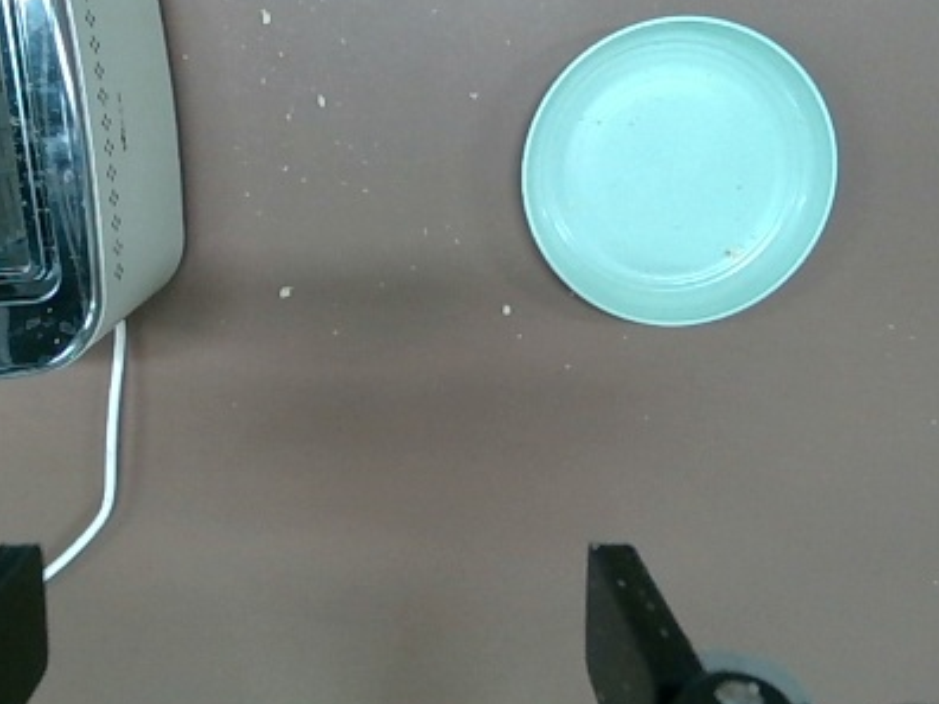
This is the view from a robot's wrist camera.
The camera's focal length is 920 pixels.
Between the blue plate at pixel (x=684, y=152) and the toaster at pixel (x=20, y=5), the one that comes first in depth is the toaster.
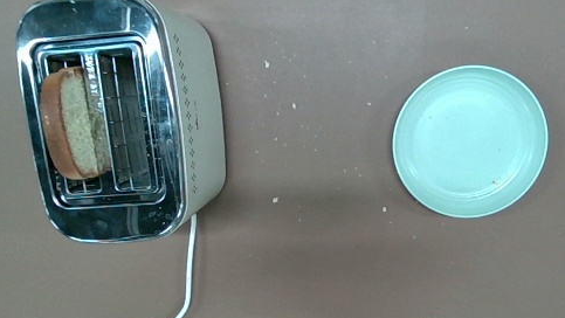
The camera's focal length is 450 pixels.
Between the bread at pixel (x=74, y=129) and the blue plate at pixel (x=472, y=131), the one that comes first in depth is the bread.
